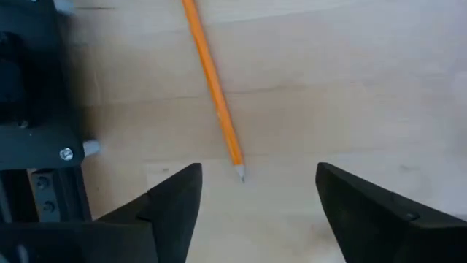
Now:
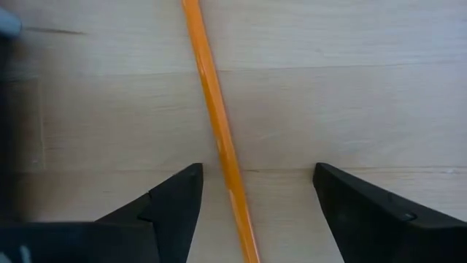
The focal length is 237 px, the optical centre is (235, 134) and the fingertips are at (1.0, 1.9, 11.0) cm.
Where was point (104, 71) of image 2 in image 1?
[131, 32]
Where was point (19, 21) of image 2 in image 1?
[72, 4]
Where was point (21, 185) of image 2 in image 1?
[88, 114]
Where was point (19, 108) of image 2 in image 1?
[79, 63]
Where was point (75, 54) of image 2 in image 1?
[110, 23]
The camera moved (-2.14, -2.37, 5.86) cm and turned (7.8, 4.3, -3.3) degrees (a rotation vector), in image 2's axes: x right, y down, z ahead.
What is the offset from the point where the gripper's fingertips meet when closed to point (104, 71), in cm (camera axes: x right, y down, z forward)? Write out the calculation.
In image 1: (131, 32)
Lens distortion: small, but the shift is too small to rely on once the turn is undone
Estimated depth: about 11.5 cm
Right of the camera = (x - centre x) * depth / focal length = (104 - 235) * 11.5 / 237 = -6.4 cm
Down from the camera = (y - centre y) * depth / focal length = (71 - 134) * 11.5 / 237 = -3.1 cm
Offset = (right, down, depth) - fingertips = (-6.4, -3.1, 11.5) - (1.0, 1.9, 11.0) = (-7.4, -5.0, 0.5) cm
Between the fingers? no
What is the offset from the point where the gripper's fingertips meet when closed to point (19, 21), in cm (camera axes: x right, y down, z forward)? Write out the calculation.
In image 1: (72, 4)
Lens distortion: small
Corrected for the turn = (72, 4) rotated by (-7.8, -4.3, 3.3) degrees = (63, 28)
Parallax in x = 63 - 19 = 44 px
Pixels from centre = 63 - 235 = -172 px
Depth = (focal length * move right - pixels from centre * move ahead) / parallax = (237 * (-2.14) - (-172) * 5.86) / 44 = (-507.18 - (-1007.92)) / 44 = 500.74 / 44 = 11.4 cm
Right of the camera = (x - centre x) * depth / focal length = (19 - 235) * 11.4 / 237 = -10.4 cm
Down from the camera = (y - centre y) * depth / focal length = (21 - 134) * 11.4 / 237 = -5.4 cm
Offset = (right, down, depth) - fingertips = (-10.4, -5.4, 11.4) - (1.0, 1.9, 11.0) = (-11.4, -7.3, 0.4) cm
Between the fingers? no
